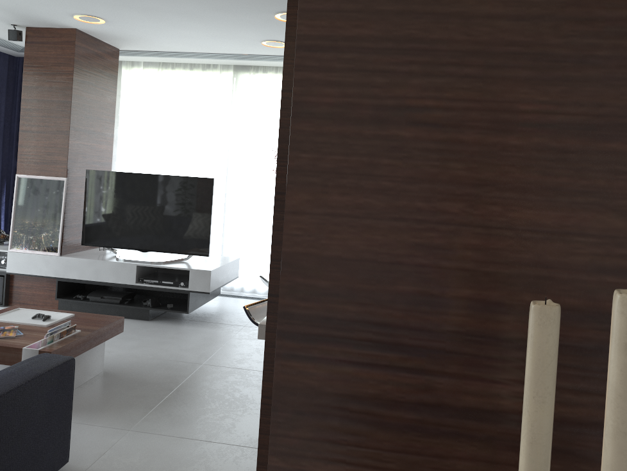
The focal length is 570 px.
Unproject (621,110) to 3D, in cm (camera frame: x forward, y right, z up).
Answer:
(45, 25, 10)

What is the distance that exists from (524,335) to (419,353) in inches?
3.4

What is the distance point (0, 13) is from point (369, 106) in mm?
5226

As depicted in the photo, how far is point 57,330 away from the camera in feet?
10.8

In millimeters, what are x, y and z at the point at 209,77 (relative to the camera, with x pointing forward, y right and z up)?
(6344, -1185, 1797)

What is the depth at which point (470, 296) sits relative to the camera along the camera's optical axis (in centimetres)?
48

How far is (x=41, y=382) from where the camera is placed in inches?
91.5

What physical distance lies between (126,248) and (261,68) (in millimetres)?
2489

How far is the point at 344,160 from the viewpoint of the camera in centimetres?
49

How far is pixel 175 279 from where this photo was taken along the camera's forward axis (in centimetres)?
503

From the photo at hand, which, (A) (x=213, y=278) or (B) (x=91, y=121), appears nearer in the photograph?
(A) (x=213, y=278)

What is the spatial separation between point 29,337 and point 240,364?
1.41 m

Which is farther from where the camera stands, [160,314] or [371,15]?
[160,314]

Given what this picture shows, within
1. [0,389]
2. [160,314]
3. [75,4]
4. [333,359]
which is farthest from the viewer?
[160,314]

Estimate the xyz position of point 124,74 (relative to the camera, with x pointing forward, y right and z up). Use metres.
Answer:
(6.45, -2.20, 1.87)

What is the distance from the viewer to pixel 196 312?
18.1ft

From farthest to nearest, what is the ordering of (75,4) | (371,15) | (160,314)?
(160,314), (75,4), (371,15)

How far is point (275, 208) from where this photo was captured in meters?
2.23

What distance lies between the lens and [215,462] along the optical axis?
9.00 ft

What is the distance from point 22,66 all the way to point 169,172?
2.21m

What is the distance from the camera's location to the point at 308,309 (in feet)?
1.65

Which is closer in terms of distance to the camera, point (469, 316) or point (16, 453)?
point (469, 316)

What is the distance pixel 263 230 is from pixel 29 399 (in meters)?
4.22
